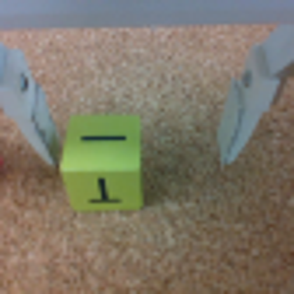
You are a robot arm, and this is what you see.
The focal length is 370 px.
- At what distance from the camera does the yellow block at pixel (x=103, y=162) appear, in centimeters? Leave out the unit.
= 15.3
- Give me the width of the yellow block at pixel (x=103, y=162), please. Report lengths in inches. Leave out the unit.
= 1.3
